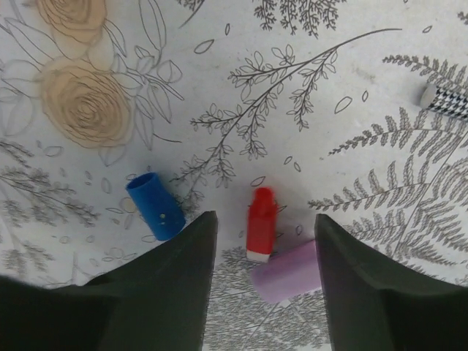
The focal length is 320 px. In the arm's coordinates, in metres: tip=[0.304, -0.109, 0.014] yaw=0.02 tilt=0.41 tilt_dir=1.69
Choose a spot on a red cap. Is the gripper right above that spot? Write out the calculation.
Red cap: pixel (262, 210)
Going straight down, the gripper lands at: (267, 218)
Offset right in the picture ≈ -0.002 m
Offset up in the picture ≈ 0.006 m
Picture right, in the arm's axes = (cos(yaw), sin(yaw)) = (cos(0.02), sin(0.02)) = (1.000, 0.020)
Picture up, in the arm's axes = (-sin(yaw), cos(yaw)) = (-0.020, 1.000)
Move = offset right * picture right + offset up * picture up = -0.002 * (1.000, 0.020) + 0.006 * (-0.020, 1.000) = (-0.002, 0.006) m
New position = tip + move = (0.304, -0.109) + (-0.002, 0.006) = (0.302, -0.103) m
Distance to move = sqrt((-0.002)^2 + 0.006^2) = 0.006 m
Lined up (within 0.02 m)? 0.006 < 0.02, so yes
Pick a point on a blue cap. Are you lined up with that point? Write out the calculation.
Blue cap: pixel (155, 201)
Going straight down, the gripper lands at: (267, 218)
Offset right in the picture ≈ -0.051 m
Offset up in the picture ≈ 0.009 m
Picture right, in the arm's axes = (cos(yaw), sin(yaw)) = (cos(0.02), sin(0.02)) = (1.000, 0.020)
Picture up, in the arm's axes = (-sin(yaw), cos(yaw)) = (-0.020, 1.000)
Move = offset right * picture right + offset up * picture up = -0.051 * (1.000, 0.020) + 0.009 * (-0.020, 1.000) = (-0.051, 0.008) m
New position = tip + move = (0.304, -0.109) + (-0.051, 0.008) = (0.253, -0.101) m
Distance to move = sqrt((-0.051)^2 + 0.008^2) = 0.052 m
Lined up (within 0.02 m)? 0.052 >= 0.02, so no
